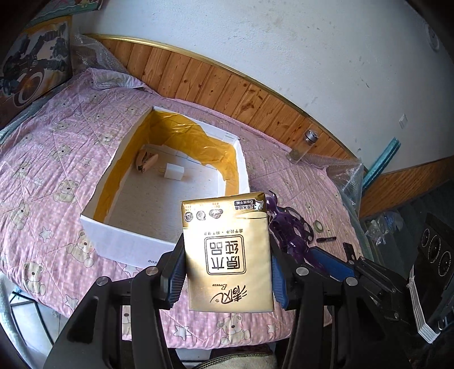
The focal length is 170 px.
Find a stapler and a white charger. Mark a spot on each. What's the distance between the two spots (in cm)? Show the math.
Stapler: at (146, 162), depth ≈ 35.8 cm
White charger: at (174, 170), depth ≈ 37.8 cm
Difference across the image ≈ 6.4 cm
Depth difference = 37.8 - 35.8 = 2.0 cm
Distance = √(difference across the image² + depth difference²) = √(6.4² + 2.0²) = 6.7 cm
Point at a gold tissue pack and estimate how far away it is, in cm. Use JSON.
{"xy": [227, 278], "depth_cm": 9.2}
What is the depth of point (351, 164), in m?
0.92
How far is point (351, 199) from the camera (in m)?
0.98
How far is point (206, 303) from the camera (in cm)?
9.2
